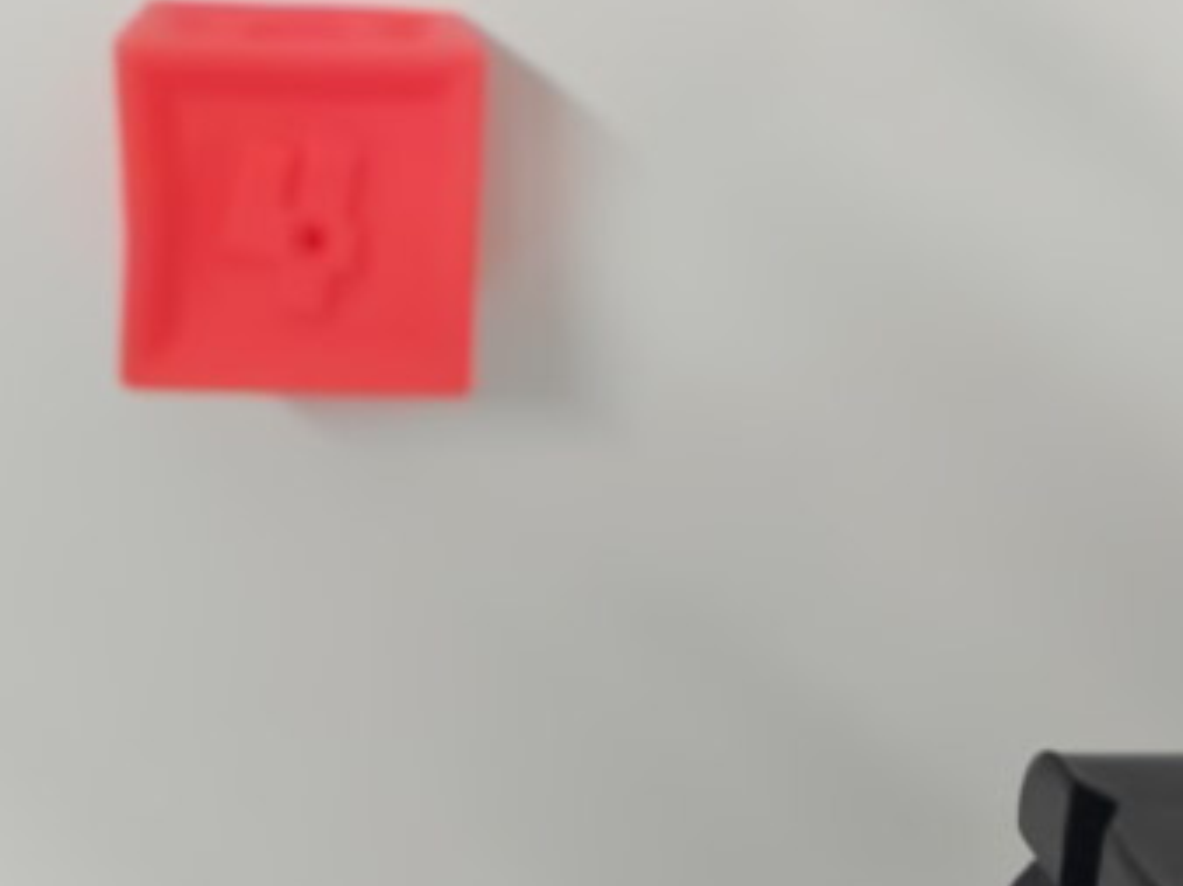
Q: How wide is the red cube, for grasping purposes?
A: 5 centimeters
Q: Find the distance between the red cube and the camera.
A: 26 centimeters
